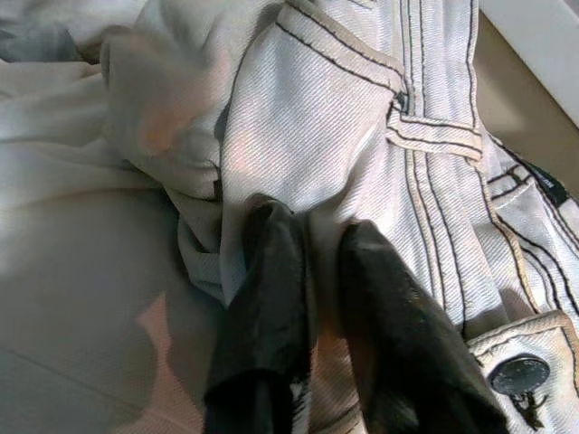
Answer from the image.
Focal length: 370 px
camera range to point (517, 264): 108 mm
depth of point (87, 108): 116 mm
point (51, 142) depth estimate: 107 mm
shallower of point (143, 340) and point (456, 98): point (143, 340)
